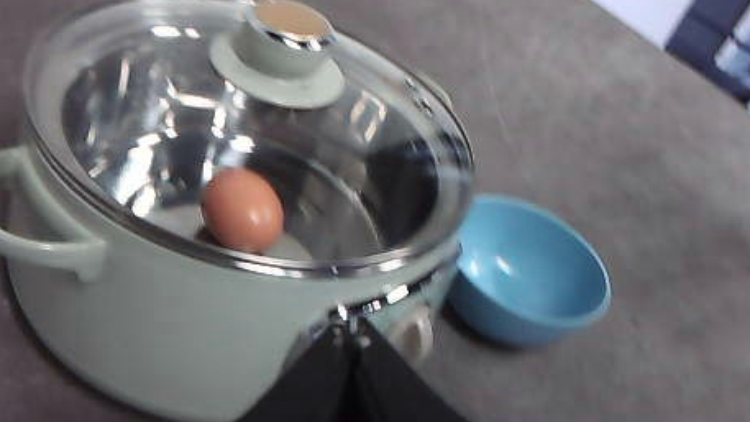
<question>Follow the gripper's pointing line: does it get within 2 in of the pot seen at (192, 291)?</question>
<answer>no</answer>
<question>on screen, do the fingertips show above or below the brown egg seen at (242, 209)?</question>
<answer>below</answer>
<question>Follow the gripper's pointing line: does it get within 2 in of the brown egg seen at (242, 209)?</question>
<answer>no</answer>
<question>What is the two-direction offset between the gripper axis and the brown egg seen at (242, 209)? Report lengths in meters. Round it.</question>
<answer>left by 0.06 m / down by 0.08 m</answer>
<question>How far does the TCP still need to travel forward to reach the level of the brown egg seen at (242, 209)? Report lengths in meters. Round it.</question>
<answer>about 0.27 m</answer>
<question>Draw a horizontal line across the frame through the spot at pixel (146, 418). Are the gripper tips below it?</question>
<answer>no</answer>
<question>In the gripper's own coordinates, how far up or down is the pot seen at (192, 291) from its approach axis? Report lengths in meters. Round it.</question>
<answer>down by 0.08 m</answer>
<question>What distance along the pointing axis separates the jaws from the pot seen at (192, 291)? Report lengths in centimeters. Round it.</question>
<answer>about 16 cm</answer>
